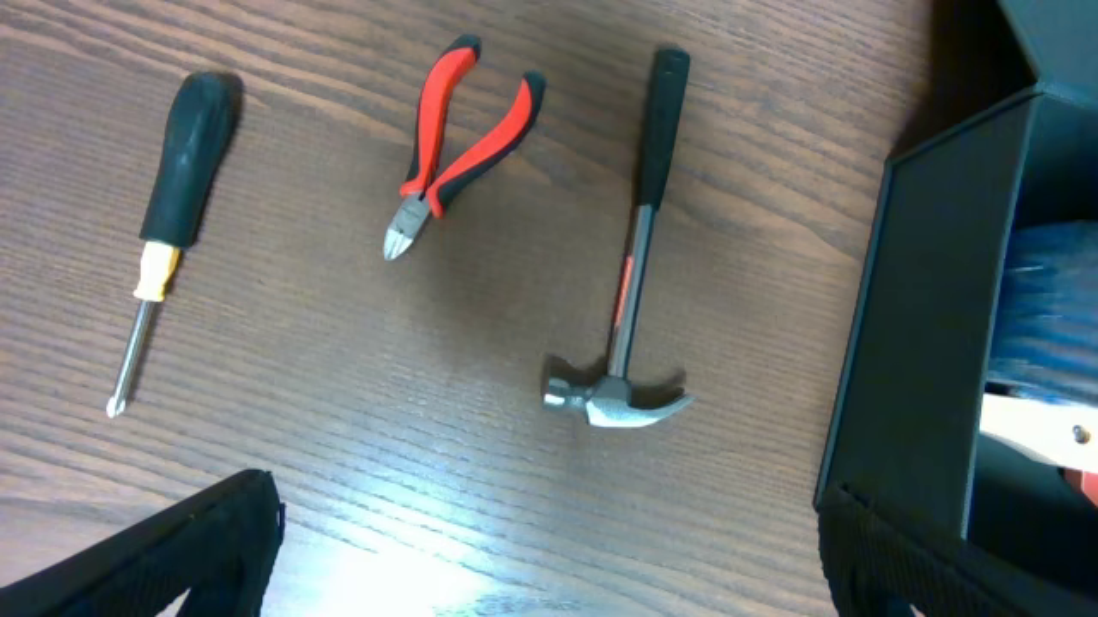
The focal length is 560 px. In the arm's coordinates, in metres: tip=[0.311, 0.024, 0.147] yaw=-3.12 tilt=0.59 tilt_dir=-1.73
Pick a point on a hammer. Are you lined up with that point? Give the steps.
Hammer: pixel (604, 400)
Going straight down, the gripper lands at: (507, 426)
Gap right in the image ≈ 0.042 m
Gap up in the image ≈ 0.013 m
Image right, in the arm's axes = (cos(yaw), sin(yaw)) = (cos(-3.12), sin(-3.12)) = (-1.000, -0.022)
Image up, in the arm's axes = (-sin(yaw), cos(yaw)) = (0.022, -1.000)
Move = gap right * image right + gap up * image up = 0.042 * (-1.000, -0.022) + 0.013 * (0.022, -1.000) = (-0.042, -0.014) m
Target = tip + move = (0.311, 0.024) + (-0.042, -0.014) = (0.269, 0.010) m
Distance to move = sqrt((-0.042)^2 + (-0.014)^2) = 0.044 m
Lined up (within 0.02 m)? 0.044 >= 0.02, so no
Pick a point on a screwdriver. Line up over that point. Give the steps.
Screwdriver: pixel (203, 112)
Going straight down, the gripper lands at: (507, 426)
Gap right in the image ≈ -0.132 m
Gap up in the image ≈ 0.133 m
Image right, in the arm's axes = (cos(yaw), sin(yaw)) = (cos(-3.12), sin(-3.12)) = (-1.000, -0.022)
Image up, in the arm's axes = (-sin(yaw), cos(yaw)) = (0.022, -1.000)
Move = gap right * image right + gap up * image up = -0.132 * (-1.000, -0.022) + 0.133 * (0.022, -1.000) = (0.135, -0.130) m
Target = tip + move = (0.311, 0.024) + (0.135, -0.130) = (0.446, -0.106) m
Distance to move = sqrt(0.135^2 + (-0.130)^2) = 0.187 m
Lined up before the move (within 0.02 m)? 0.187 >= 0.02, so no
